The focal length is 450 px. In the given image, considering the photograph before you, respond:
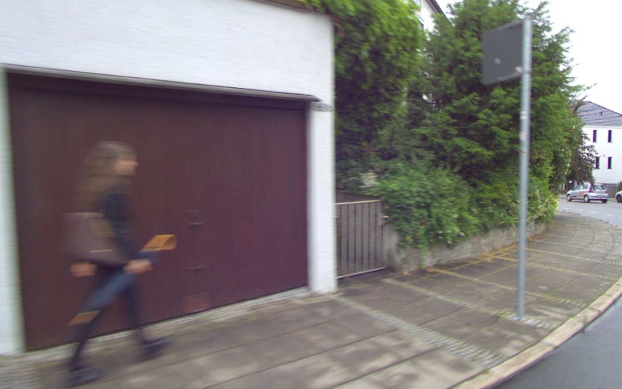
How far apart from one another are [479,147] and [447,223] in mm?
1471

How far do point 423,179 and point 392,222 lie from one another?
840 millimetres

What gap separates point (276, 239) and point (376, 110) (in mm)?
2986

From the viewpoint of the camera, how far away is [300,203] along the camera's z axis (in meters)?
5.40

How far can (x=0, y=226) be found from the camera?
353 centimetres

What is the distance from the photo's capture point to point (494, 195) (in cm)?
823

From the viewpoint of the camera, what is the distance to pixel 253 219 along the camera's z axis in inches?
198

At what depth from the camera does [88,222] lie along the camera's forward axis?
3.07m

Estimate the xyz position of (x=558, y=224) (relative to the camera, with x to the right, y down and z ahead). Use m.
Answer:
(8.66, 0.99, 15.27)

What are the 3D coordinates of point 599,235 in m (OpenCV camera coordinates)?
(8.28, 1.14, 12.52)

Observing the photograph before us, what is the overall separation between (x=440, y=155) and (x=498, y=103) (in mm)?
1313

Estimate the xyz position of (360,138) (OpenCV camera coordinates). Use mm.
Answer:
(836, -909, 7556)

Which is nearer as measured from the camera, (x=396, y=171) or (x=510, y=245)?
(x=396, y=171)

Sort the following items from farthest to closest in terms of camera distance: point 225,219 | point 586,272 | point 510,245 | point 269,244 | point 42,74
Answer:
1. point 510,245
2. point 586,272
3. point 269,244
4. point 225,219
5. point 42,74

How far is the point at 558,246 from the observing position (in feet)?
32.7

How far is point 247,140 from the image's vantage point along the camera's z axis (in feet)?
16.2

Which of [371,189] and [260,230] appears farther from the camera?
[371,189]

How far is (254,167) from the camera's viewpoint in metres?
4.98

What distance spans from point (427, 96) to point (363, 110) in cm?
190

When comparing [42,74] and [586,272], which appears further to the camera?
[586,272]

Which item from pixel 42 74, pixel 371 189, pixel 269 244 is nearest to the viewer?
pixel 42 74

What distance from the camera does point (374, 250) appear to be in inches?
259

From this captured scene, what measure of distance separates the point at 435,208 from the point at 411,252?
2.56 feet
